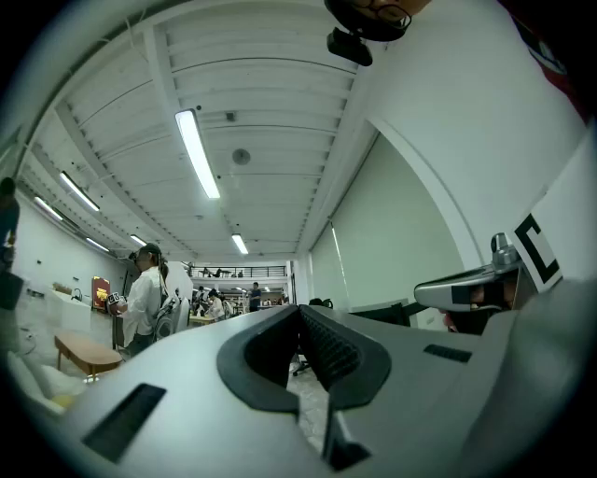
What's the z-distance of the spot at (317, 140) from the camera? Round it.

~1.7 metres

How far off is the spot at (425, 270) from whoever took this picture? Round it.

~0.9 metres

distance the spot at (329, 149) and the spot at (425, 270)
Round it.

~1.9 metres

